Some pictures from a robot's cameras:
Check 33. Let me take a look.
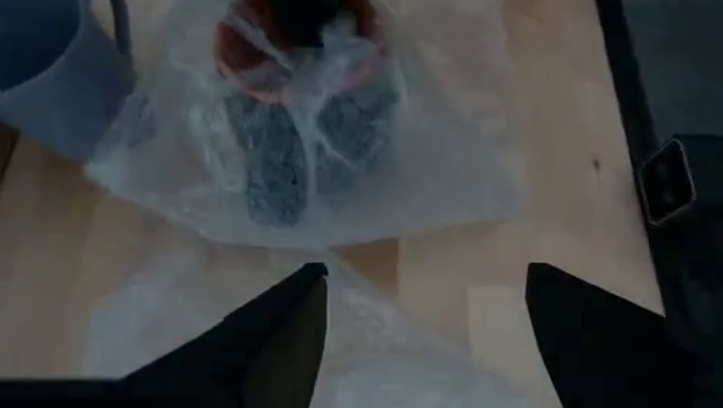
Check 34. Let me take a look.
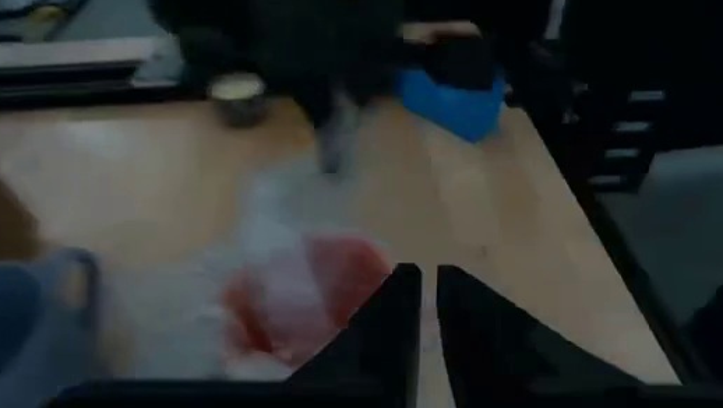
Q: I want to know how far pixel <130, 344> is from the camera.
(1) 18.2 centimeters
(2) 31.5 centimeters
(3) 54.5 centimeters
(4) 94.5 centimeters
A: 2
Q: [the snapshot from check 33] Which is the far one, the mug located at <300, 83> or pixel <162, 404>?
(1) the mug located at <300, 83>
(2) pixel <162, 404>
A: 1
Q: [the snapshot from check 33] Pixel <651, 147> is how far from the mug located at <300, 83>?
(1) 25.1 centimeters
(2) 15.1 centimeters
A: 1
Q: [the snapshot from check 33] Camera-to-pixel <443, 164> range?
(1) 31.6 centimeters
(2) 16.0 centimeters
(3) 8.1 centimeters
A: 1
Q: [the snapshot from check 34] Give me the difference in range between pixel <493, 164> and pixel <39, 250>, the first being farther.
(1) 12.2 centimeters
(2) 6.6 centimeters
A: 2
